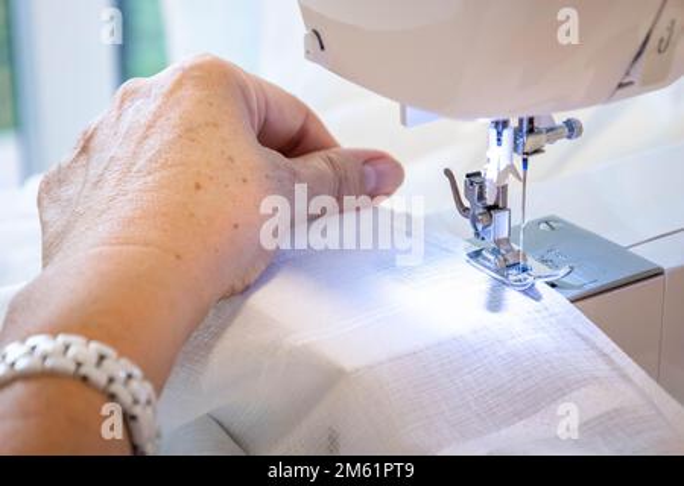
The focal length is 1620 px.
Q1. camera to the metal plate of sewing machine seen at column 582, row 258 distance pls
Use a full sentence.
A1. The image puts the metal plate of sewing machine seen at column 582, row 258 at a depth of 0.488 m.

